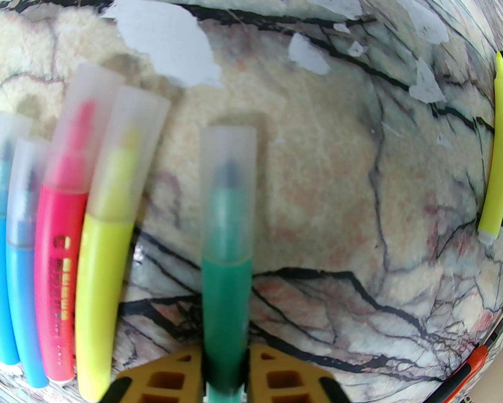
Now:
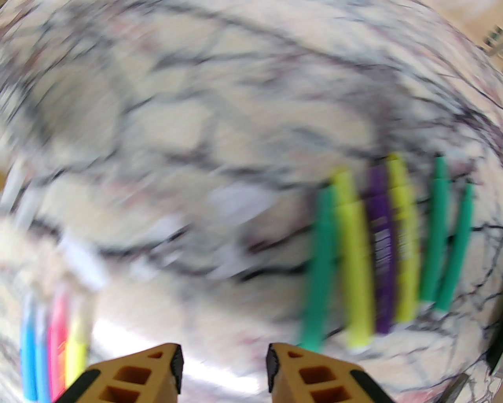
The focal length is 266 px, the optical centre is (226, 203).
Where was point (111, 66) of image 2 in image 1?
out of view
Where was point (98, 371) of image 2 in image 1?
on the gripper
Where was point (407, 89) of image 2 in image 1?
out of view
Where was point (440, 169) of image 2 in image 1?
out of view
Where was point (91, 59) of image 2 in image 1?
out of view
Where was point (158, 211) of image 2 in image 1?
out of view
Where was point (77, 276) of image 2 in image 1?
[136, 65]
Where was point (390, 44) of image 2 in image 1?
out of view
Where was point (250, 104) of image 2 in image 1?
out of view
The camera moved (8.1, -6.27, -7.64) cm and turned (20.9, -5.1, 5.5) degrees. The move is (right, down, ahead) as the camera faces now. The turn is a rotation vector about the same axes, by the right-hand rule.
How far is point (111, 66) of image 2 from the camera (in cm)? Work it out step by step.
In image 1: out of view, so can't triangulate
Estimated depth ≈ 18.0 cm
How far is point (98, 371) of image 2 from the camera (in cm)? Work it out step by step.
In image 1: it moves with the camera, so can't triangulate
Estimated depth ≈ 6.0 cm
